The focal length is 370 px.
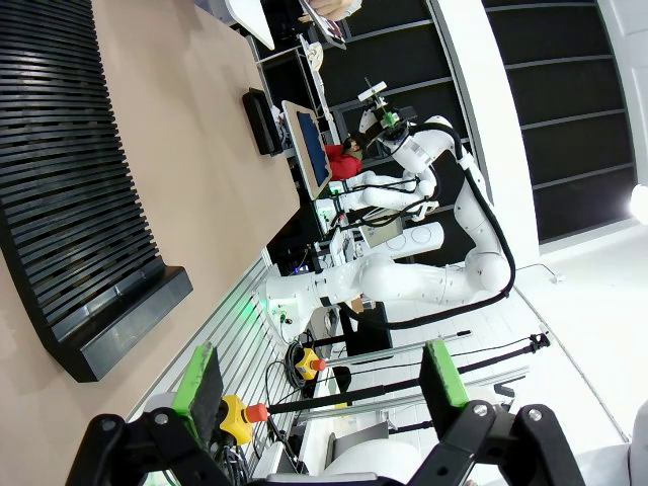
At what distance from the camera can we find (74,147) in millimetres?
274

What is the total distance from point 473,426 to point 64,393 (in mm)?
294

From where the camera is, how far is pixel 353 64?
14.822 feet

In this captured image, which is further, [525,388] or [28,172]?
[525,388]

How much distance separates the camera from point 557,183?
4729 millimetres

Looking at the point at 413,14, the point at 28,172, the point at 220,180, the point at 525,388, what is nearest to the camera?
the point at 28,172

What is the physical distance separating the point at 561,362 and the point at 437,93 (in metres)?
3.707

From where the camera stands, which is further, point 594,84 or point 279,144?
point 594,84

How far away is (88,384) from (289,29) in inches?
181.29

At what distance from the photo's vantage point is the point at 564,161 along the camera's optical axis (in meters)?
4.582

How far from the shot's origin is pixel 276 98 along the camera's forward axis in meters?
4.642

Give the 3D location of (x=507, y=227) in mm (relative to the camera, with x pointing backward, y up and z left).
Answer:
(-4873, 308, -2674)

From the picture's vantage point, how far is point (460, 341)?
395.9cm

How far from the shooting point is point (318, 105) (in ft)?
15.100

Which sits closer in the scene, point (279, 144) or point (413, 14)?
point (279, 144)

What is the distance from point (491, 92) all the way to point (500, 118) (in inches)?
14.83

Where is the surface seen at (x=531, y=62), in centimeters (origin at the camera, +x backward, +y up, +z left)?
(-410.1, 261.0, -290.8)

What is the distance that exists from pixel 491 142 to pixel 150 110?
4.878m

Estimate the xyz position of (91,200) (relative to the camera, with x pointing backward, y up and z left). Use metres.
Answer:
(-0.291, 0.044, 0.215)

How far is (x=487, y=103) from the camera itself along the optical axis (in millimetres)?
4251

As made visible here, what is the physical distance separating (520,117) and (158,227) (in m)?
5.351

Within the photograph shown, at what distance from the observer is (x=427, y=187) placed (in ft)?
6.790

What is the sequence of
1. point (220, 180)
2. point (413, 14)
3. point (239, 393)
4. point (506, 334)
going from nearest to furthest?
point (220, 180), point (239, 393), point (506, 334), point (413, 14)
